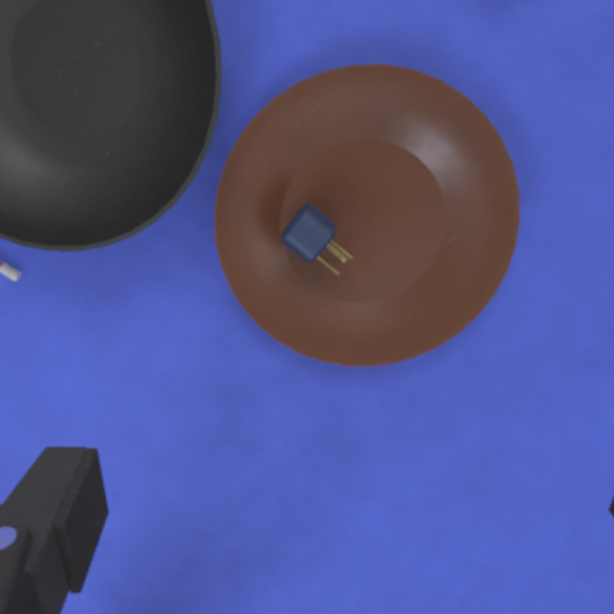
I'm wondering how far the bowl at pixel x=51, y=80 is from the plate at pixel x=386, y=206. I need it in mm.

215 mm

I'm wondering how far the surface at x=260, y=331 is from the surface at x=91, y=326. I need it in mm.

121 mm

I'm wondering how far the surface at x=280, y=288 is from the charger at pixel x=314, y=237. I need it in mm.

54 mm

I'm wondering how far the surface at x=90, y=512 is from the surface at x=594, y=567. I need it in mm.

463 mm

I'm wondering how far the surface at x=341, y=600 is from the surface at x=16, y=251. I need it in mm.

378 mm

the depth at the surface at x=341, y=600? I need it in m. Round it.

0.47 m

